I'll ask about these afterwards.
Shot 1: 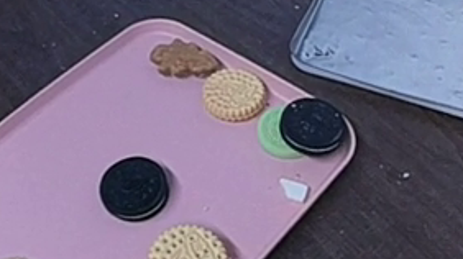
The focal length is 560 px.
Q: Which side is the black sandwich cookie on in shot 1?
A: left
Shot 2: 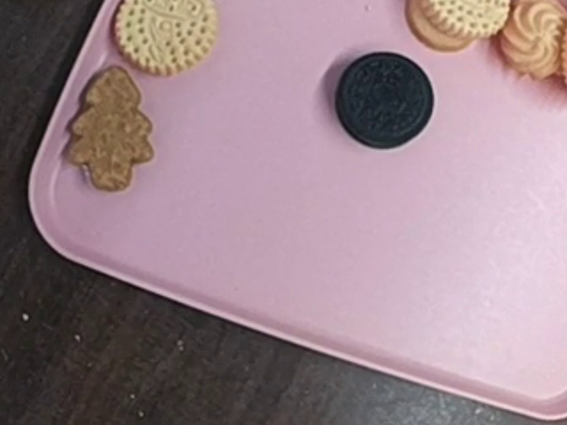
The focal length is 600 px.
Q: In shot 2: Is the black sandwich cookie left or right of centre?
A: right
